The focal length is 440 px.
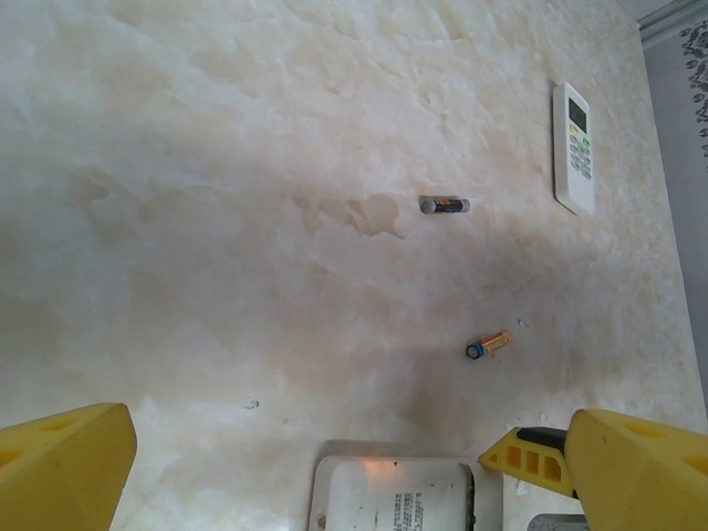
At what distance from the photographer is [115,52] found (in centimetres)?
18.0

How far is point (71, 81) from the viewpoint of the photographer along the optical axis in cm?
16.8

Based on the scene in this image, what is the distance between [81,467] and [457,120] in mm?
320

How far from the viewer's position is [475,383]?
0.289 meters

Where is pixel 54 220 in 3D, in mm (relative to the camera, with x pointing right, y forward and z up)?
(-106, 157, 18)

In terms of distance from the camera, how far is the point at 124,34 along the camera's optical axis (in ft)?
0.603

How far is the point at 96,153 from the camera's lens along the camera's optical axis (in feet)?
0.556

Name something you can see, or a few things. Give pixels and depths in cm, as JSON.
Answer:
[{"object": "dark battery", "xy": [444, 205], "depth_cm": 28.5}, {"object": "table", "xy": [221, 221], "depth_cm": 19.8}, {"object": "orange battery", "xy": [488, 344], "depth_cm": 29.0}]

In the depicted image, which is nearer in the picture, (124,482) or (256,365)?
(124,482)

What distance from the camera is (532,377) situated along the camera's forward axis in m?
0.333

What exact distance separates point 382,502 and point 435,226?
16.9cm

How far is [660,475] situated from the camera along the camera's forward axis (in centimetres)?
6.8

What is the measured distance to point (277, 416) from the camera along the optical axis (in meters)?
0.198

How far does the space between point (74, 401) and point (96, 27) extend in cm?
14.9

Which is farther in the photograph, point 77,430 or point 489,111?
point 489,111

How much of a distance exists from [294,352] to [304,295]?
1.11 inches

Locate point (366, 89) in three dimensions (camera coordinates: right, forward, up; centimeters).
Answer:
(1.3, 27.2, 11.3)

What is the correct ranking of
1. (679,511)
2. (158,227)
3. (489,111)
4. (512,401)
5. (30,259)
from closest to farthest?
(679,511)
(30,259)
(158,227)
(512,401)
(489,111)
